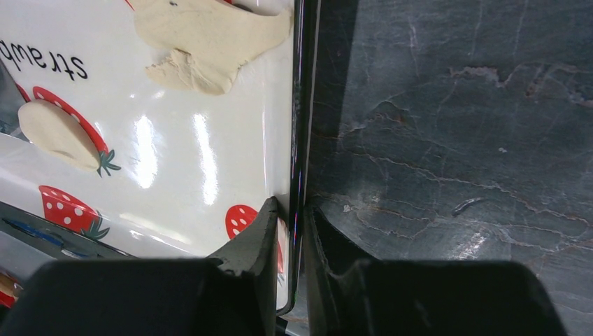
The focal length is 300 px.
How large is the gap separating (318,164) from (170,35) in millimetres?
78

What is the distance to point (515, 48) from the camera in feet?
0.269

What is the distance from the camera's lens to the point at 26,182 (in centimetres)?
26.3

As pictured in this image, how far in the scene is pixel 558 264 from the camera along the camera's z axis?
11.8 cm

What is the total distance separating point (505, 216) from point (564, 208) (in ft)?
0.057

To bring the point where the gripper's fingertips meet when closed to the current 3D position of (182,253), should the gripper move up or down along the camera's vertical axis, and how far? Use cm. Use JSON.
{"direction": "down", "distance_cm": 4.8}

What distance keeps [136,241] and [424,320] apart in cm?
26.3

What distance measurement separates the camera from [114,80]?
0.145 meters

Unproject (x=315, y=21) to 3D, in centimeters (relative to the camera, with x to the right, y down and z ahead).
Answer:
(0.7, -4.8, 9.7)

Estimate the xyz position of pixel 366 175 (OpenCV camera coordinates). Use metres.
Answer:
(0.030, 0.003, 0.127)

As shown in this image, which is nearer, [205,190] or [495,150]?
[495,150]

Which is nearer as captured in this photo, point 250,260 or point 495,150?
point 250,260

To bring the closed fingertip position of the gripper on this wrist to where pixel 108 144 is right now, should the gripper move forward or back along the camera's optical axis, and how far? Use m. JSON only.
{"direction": "forward", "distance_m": 0.032}

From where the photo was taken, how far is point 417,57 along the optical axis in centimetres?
9.3

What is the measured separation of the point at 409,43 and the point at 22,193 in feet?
1.141

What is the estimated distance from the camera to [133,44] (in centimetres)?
12.7

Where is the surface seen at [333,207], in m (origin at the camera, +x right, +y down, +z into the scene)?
(0.019, 0.019, 0.147)

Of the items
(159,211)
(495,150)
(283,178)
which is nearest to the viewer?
(495,150)

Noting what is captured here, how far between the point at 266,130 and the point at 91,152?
0.130 metres

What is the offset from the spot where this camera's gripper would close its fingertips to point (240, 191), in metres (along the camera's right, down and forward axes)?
(-0.028, -0.005, 0.014)

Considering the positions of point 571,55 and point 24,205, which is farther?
point 24,205

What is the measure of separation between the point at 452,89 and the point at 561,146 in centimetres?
3.7

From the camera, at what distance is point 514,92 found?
0.088m

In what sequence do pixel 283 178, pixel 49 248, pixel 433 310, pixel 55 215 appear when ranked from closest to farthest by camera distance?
pixel 433 310, pixel 283 178, pixel 55 215, pixel 49 248

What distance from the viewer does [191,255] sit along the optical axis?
0.758ft

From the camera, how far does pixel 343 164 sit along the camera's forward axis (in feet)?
0.422

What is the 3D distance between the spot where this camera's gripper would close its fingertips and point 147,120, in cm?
8.6
